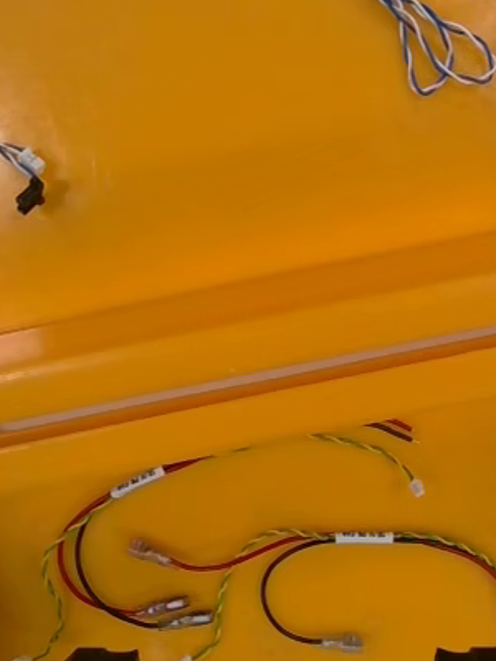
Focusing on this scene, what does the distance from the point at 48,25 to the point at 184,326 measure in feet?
0.385

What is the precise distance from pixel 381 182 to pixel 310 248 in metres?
0.034

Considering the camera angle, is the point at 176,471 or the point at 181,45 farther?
the point at 176,471

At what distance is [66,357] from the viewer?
18.5cm

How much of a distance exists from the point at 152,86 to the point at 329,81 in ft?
0.199

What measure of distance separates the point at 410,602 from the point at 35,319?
18.7 cm

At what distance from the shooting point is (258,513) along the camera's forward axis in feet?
0.847

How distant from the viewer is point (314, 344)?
7.01 inches

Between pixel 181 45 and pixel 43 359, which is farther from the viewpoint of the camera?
pixel 181 45

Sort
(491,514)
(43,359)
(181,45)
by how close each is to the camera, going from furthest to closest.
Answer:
1. (491,514)
2. (181,45)
3. (43,359)

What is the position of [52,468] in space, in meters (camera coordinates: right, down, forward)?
(-0.056, 0.040, 0.190)

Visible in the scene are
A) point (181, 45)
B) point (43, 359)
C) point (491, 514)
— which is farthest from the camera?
point (491, 514)

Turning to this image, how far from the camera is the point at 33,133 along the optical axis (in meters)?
0.233

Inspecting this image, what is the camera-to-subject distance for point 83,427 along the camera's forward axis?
190 mm

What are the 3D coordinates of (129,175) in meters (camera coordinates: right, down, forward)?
(-0.041, -0.054, 0.234)

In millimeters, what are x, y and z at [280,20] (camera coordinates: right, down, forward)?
(11, -104, 222)

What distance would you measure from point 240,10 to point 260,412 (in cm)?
13.6

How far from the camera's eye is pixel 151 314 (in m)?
0.221

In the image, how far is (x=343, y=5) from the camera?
8.66 inches

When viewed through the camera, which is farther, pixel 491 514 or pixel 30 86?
pixel 491 514

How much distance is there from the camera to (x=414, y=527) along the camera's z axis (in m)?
0.257

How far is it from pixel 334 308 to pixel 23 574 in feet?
0.592

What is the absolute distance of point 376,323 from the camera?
0.176 m
